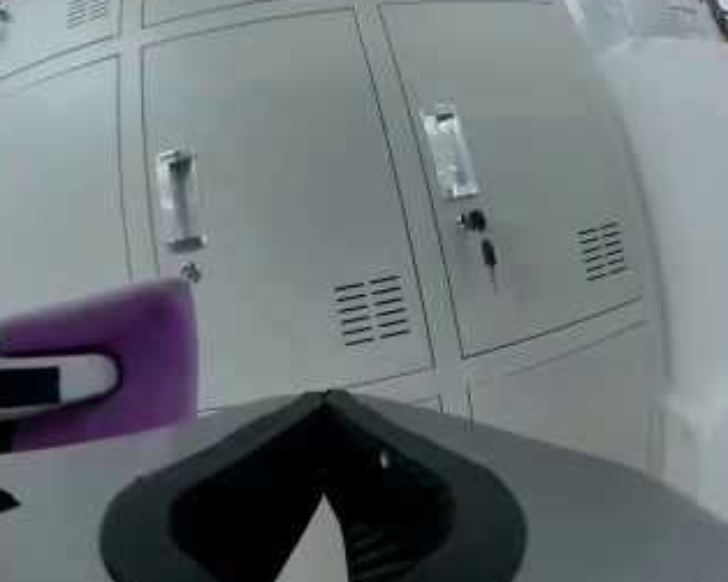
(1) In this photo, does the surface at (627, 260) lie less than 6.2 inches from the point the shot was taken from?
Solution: no
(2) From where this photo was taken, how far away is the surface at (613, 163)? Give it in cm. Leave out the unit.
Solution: 38.5
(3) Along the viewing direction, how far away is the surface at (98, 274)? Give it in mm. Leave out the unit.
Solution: 308
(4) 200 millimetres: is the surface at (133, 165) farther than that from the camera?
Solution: yes
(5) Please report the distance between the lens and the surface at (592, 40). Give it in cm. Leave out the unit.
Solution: 37.8
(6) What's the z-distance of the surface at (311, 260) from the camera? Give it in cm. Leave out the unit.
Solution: 34.0
